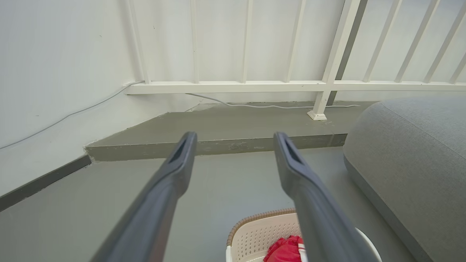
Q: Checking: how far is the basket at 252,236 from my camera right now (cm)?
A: 45.3 cm.
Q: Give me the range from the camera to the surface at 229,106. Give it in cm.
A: 103.1 cm.
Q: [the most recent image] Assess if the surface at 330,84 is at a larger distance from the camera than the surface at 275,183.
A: Yep.
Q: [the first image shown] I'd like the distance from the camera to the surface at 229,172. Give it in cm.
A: 73.6 cm.
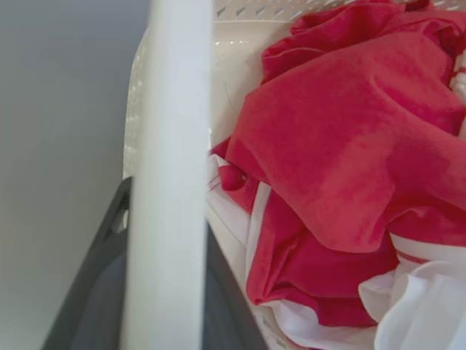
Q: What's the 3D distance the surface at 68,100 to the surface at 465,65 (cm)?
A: 19.7 cm.
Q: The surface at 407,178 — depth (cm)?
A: 17.9 cm.
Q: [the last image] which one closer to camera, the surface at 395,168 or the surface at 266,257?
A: The surface at 395,168.
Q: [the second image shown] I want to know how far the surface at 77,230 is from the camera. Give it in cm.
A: 19.9 cm.
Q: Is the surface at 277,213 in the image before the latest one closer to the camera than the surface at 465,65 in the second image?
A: Nope.
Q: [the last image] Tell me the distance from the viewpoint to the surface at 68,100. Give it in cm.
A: 18.8 cm.
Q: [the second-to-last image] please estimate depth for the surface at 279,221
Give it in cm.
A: 46.6 cm.
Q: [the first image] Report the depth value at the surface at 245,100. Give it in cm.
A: 108.2 cm.
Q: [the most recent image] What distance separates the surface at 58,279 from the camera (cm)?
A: 19.7 cm.
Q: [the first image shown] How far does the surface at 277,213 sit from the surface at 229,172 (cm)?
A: 30.4 cm.
